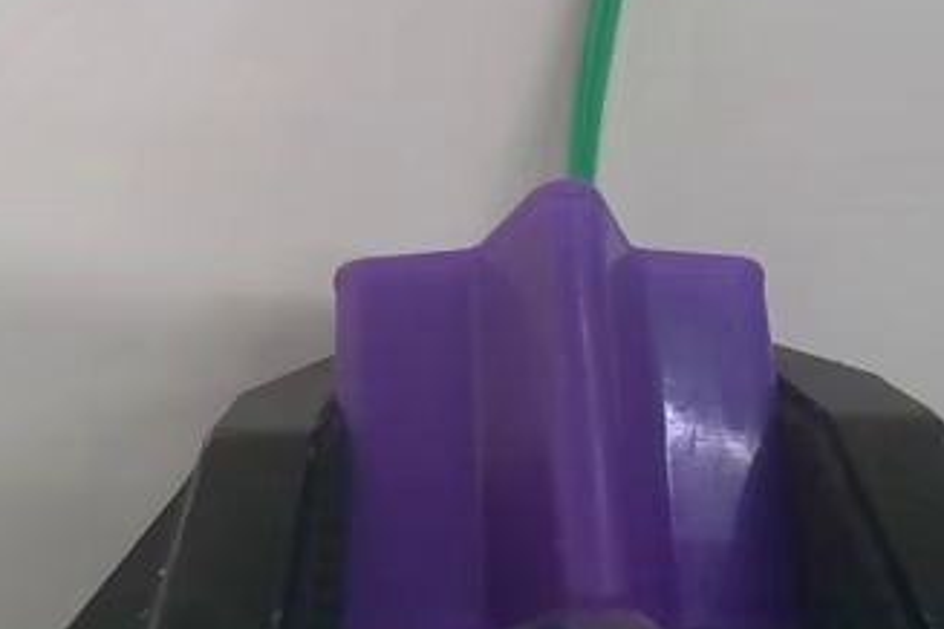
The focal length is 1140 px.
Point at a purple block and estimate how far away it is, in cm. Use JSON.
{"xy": [555, 388], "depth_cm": 7.5}
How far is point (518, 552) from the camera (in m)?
0.07
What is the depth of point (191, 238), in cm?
10.8
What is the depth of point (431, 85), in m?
0.11
